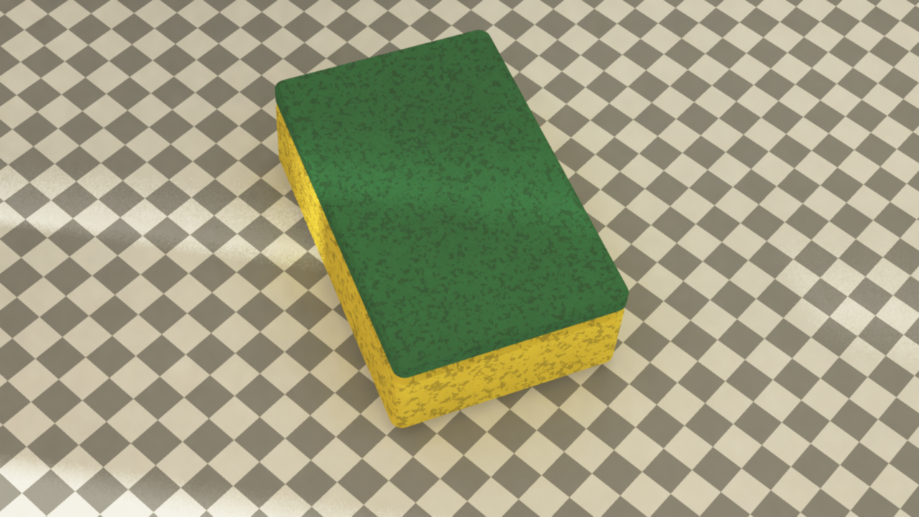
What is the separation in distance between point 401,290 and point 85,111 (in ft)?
0.372

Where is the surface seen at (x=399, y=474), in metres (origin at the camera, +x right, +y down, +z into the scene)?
(-0.013, 0.049, 0.357)

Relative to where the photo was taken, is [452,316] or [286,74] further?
[286,74]

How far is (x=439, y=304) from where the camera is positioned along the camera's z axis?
349mm

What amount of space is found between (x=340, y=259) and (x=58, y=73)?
0.352 feet

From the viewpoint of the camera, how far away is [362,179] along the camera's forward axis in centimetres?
36.7

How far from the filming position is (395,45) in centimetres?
43.1

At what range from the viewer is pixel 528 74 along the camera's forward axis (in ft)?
1.402

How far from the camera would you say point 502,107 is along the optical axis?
15.04 inches

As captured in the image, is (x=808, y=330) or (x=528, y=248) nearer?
(x=528, y=248)

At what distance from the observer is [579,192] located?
0.405 m

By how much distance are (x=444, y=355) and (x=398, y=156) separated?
55mm

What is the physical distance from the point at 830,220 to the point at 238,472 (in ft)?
0.534

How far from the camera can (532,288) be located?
1.156 feet

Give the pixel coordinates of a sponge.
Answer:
(446,226)

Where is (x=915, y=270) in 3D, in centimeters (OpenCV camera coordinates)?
(11.4, 0.3, 39.7)

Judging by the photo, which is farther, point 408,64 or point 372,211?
point 408,64

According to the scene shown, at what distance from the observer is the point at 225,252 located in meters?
0.389
